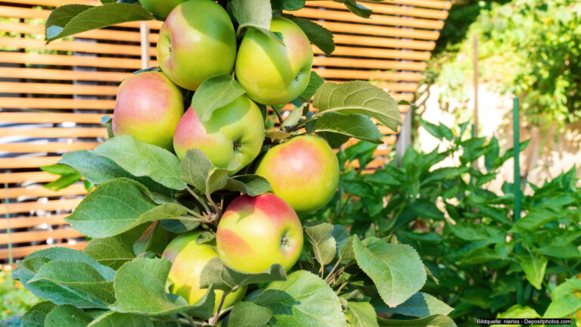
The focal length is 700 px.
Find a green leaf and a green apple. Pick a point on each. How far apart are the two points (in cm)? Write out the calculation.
Green leaf: pixel (152, 291), depth ≈ 54.2 cm
Green apple: pixel (223, 134), depth ≈ 59.0 cm
Offset across the image ≈ 13.4 cm
Depth offset = 59.0 − 54.2 = 4.8 cm
Distance = √(offset across the image² + depth offset²) = √(13.4² + 4.8²) = 14.2 cm
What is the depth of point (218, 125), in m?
0.590
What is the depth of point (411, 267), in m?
0.591
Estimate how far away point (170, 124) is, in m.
0.625
